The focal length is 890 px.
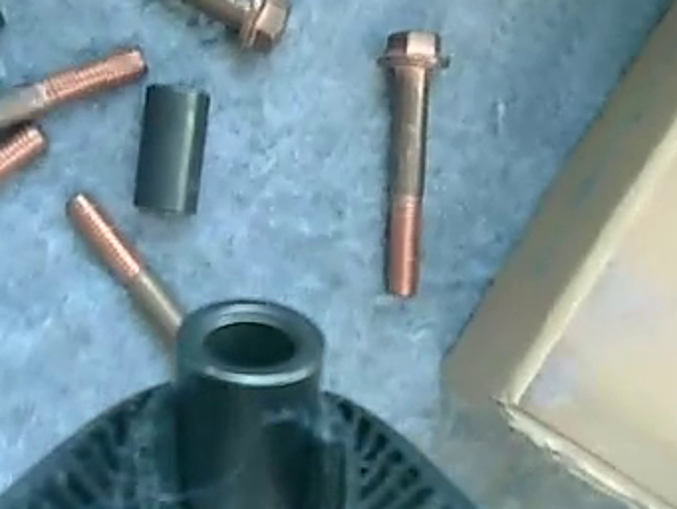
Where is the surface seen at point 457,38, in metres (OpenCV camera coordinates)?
(0.035, -0.064, 0.266)

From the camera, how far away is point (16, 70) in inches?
9.71

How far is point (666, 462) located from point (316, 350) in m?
0.203

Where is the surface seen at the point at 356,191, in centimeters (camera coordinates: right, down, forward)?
(0.5, -1.8, 26.3)

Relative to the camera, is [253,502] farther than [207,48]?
No

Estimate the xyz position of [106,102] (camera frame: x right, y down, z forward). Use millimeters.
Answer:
(-66, -43, 251)

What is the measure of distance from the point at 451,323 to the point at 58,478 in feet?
0.594

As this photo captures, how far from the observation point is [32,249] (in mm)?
249

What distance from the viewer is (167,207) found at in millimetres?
241

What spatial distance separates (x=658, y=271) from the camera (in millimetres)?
276

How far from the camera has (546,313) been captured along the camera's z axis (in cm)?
22.0

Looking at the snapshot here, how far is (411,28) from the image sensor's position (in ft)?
0.865

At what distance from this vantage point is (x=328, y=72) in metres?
0.260

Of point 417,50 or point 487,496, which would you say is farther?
point 487,496

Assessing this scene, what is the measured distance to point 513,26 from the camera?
26.9 cm

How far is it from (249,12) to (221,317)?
14.9cm

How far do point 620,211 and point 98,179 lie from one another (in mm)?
140

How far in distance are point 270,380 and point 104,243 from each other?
0.154 metres

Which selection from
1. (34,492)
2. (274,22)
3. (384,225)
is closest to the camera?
(34,492)

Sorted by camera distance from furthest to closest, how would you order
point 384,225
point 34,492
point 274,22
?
point 384,225, point 274,22, point 34,492

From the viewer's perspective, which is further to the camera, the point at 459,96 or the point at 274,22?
the point at 459,96

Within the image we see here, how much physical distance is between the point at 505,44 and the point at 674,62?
1.95 inches

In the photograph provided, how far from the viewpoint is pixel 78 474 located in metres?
0.102
